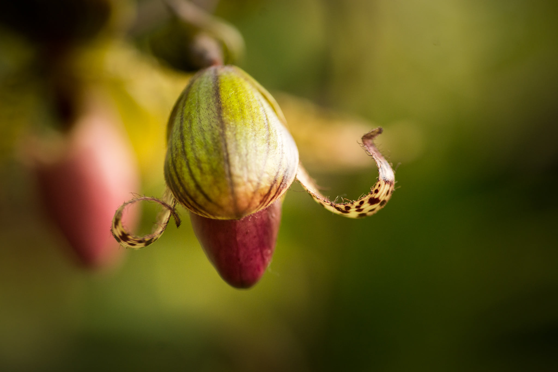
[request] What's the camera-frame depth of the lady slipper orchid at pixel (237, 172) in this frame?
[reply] 5.9 in.
